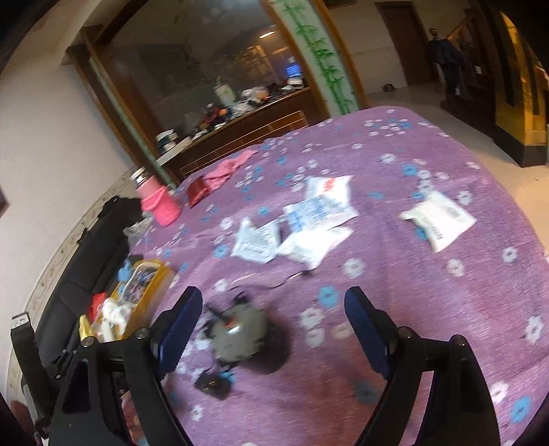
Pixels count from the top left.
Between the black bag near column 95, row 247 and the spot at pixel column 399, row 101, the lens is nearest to the black bag near column 95, row 247.
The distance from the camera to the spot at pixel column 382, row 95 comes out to 293.1 cm.
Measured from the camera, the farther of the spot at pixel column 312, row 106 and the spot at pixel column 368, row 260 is the spot at pixel column 312, row 106.
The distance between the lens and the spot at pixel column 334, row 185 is 32.1 cm.
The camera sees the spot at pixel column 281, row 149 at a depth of 56.7 cm.
